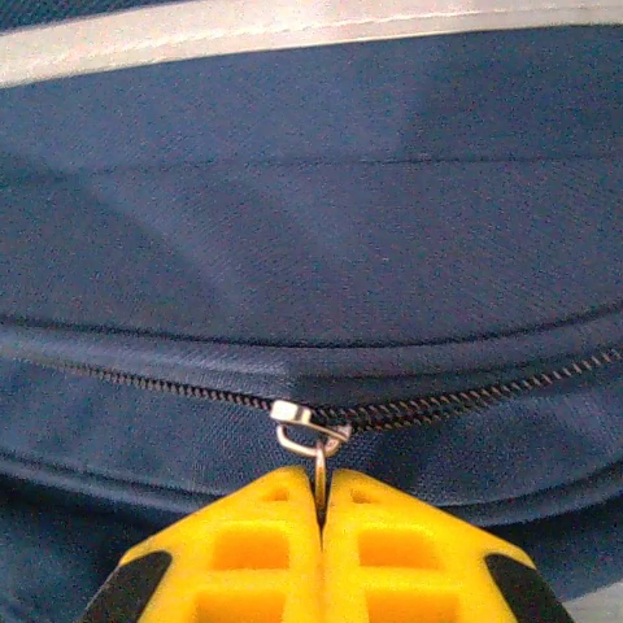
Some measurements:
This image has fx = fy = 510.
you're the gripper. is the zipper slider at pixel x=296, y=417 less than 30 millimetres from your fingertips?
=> yes
